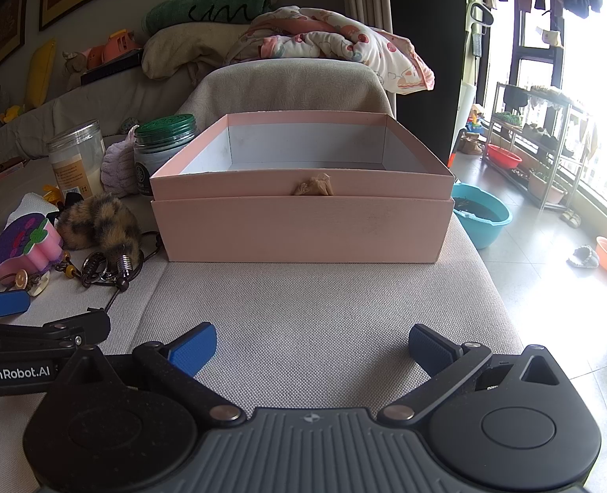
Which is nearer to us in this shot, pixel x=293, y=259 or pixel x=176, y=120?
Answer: Pixel x=293, y=259.
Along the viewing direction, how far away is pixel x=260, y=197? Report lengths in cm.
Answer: 17.6 centimeters.
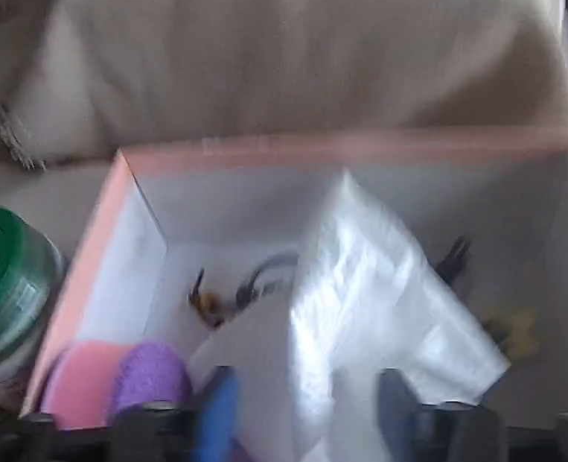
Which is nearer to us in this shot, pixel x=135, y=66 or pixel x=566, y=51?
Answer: Pixel x=566, y=51.
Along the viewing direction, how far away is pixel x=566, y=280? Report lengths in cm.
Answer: 21.0 centimeters.
